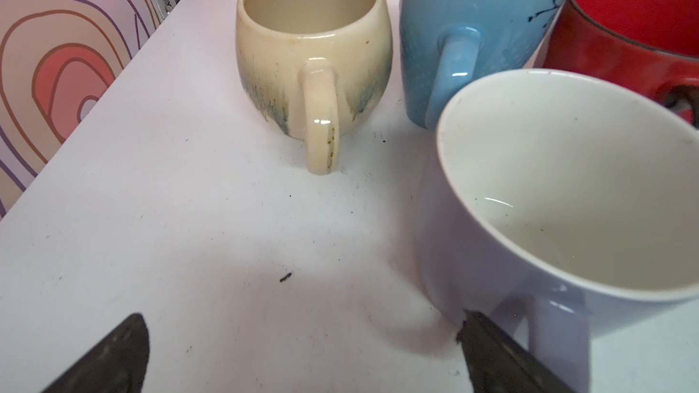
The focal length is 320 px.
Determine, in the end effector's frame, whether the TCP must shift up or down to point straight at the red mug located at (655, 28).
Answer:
Up
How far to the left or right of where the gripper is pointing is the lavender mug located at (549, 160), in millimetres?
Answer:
117 millimetres to the right
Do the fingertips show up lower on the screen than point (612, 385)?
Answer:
No
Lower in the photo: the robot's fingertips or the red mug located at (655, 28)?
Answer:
The robot's fingertips
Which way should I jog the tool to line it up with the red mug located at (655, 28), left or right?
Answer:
Right
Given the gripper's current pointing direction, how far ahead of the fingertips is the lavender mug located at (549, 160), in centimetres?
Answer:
Around 7.1 centimetres
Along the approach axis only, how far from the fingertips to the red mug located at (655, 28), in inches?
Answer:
Around 5.3 inches
